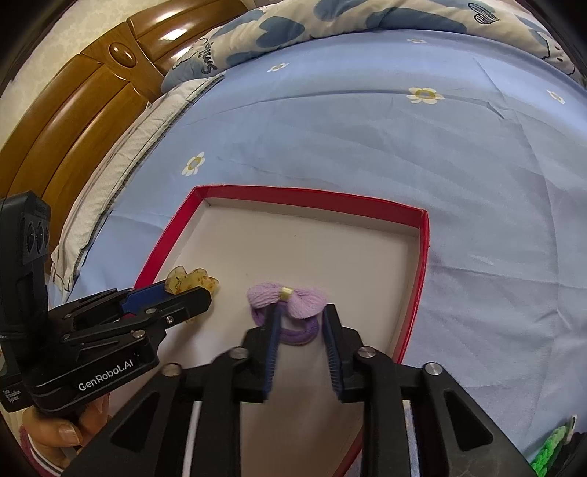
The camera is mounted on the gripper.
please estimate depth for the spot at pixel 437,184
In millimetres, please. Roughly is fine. About 140 millimeters
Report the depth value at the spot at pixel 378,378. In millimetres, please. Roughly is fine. About 63 millimeters
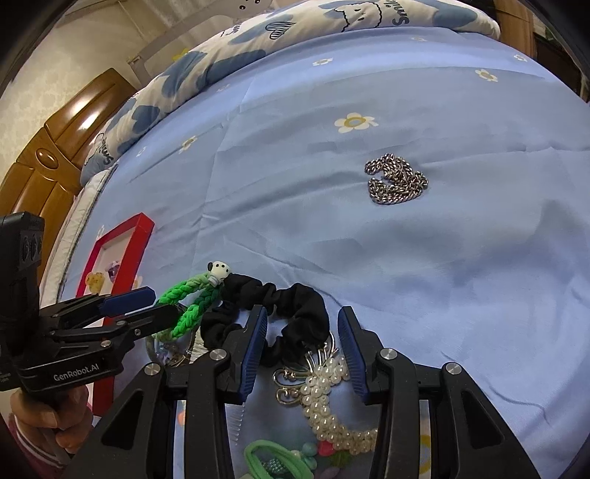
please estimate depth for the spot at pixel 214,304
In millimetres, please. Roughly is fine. About 168 millimeters
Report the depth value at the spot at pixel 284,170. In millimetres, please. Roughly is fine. About 222 millimeters
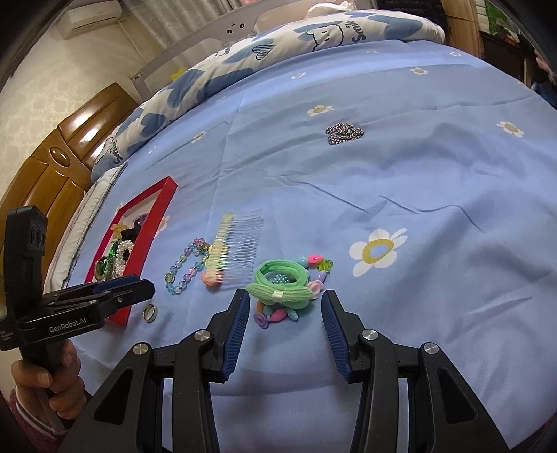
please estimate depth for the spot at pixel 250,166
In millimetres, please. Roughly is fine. About 300 millimeters
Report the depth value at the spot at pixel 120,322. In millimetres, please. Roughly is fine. About 204 millimeters
